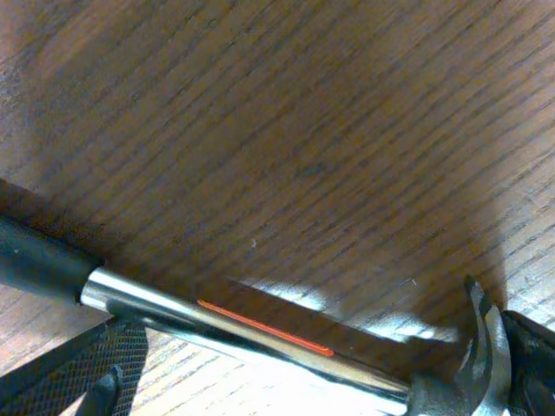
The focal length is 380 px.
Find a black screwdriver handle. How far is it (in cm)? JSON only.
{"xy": [0, 252], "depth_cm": 8.4}
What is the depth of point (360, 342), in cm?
9.8
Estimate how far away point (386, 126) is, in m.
0.083
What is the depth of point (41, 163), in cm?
8.6
